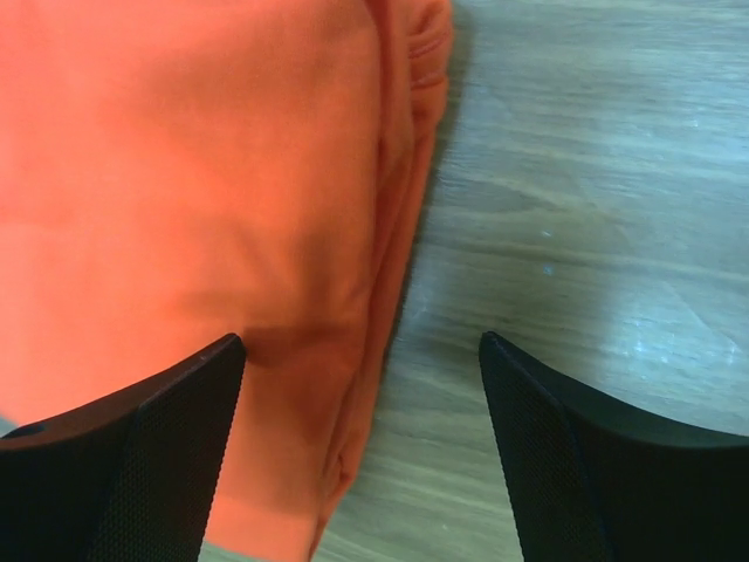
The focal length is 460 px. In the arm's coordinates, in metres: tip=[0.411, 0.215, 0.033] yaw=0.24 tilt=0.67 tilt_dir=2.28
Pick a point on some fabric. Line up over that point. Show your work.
Fabric: pixel (214, 163)
Spot straight below the gripper: (359, 344)
Error right in the picture ≈ -0.039 m
Error up in the picture ≈ 0.058 m
Picture right, in the arm's axes = (cos(yaw), sin(yaw)) = (cos(0.24), sin(0.24)) = (0.971, 0.238)
Picture up, in the arm's axes = (-sin(yaw), cos(yaw)) = (-0.238, 0.971)
Move = error right * picture right + error up * picture up = -0.039 * (0.971, 0.238) + 0.058 * (-0.238, 0.971) = (-0.052, 0.047) m
Target = tip + move = (0.411, 0.215) + (-0.052, 0.047) = (0.359, 0.262) m
Length of the move = sqrt((-0.052)^2 + 0.047^2) = 0.070 m
Lined up to begin with (within 0.02 m)? 0.070 >= 0.02, so no
